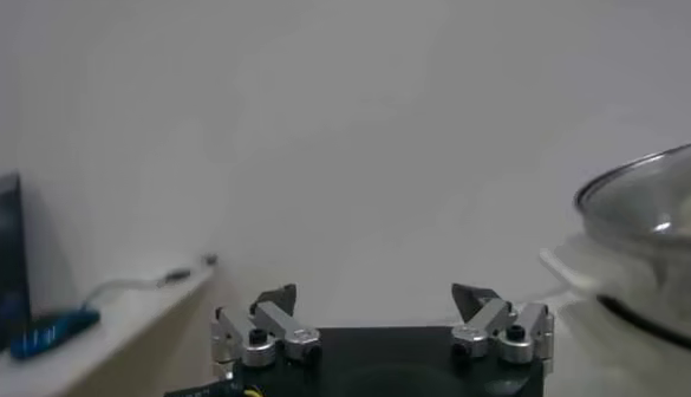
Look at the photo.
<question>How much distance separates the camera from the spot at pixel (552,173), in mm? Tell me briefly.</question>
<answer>588 mm, roughly.</answer>
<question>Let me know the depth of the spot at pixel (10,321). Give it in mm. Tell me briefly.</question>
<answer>638 mm.</answer>
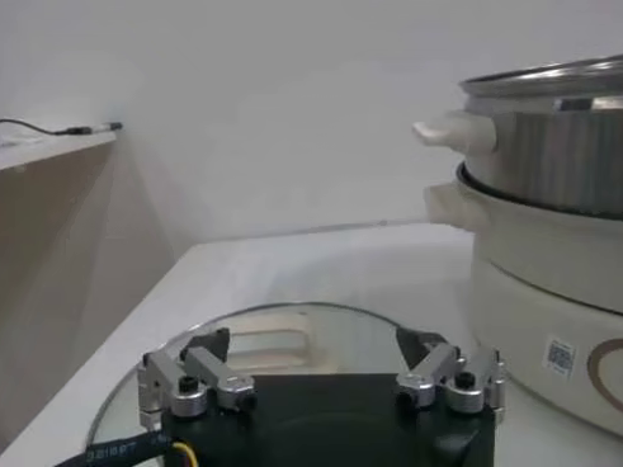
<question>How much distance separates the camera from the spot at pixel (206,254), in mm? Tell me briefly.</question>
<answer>664 mm, roughly.</answer>
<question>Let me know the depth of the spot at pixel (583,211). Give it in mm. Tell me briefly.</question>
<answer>232 mm.</answer>
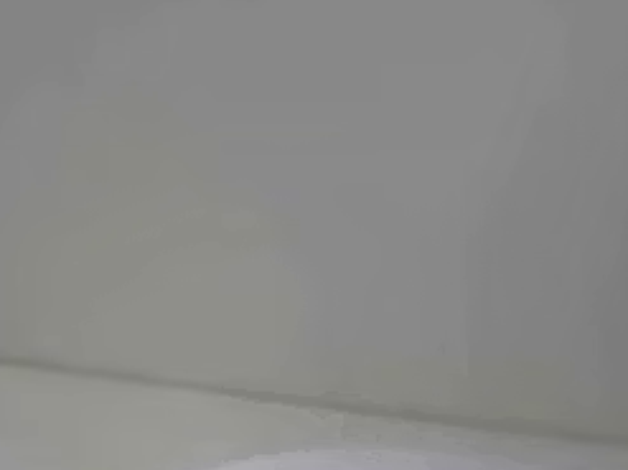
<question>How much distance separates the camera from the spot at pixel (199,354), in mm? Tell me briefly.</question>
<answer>660 mm, roughly.</answer>
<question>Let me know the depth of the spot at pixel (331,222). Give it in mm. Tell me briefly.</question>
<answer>641 mm.</answer>
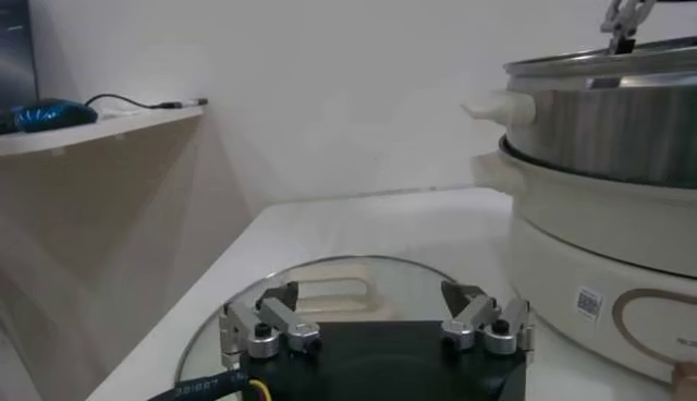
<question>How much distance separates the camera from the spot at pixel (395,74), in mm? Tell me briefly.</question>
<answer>621 mm, roughly.</answer>
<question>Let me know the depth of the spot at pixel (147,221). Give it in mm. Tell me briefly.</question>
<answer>777 mm.</answer>
